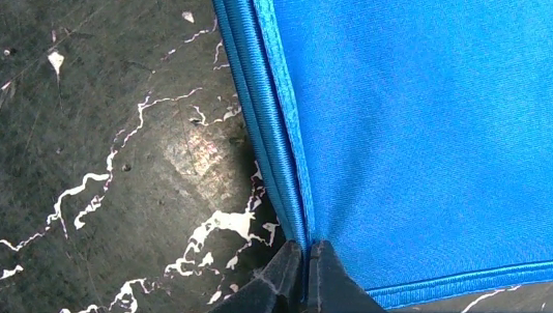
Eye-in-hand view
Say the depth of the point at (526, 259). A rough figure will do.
15 centimeters.
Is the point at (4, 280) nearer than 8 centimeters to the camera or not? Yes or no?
No.
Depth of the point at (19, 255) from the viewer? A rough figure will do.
16 centimeters.
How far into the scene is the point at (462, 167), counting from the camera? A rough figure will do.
14 centimeters.
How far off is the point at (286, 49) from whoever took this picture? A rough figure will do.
14 centimeters.
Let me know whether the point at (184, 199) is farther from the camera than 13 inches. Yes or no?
No.
